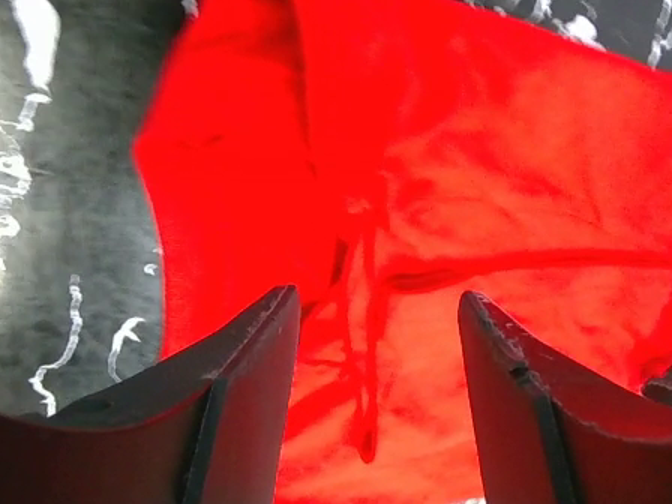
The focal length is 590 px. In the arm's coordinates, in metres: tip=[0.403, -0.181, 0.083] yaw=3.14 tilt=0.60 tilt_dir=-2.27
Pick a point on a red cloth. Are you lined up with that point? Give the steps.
Red cloth: pixel (381, 146)
Going straight down, the gripper lands at: (303, 209)
Offset right in the picture ~ 0.026 m
Offset up in the picture ~ 0.022 m
Picture right, in the arm's axes = (cos(yaw), sin(yaw)) = (cos(3.14), sin(3.14)) = (-1.000, 0.002)
Picture up, in the arm's axes = (-sin(yaw), cos(yaw)) = (-0.002, -1.000)
Move = offset right * picture right + offset up * picture up = 0.026 * (-1.000, 0.002) + 0.022 * (-0.002, -1.000) = (-0.026, -0.022) m
Target = tip + move = (0.403, -0.181) + (-0.026, -0.022) = (0.377, -0.203) m
Length of the move = sqrt((-0.026)**2 + (-0.022)**2) = 0.034 m
Lined up (within 0.02 m)? 0.034 >= 0.02, so no
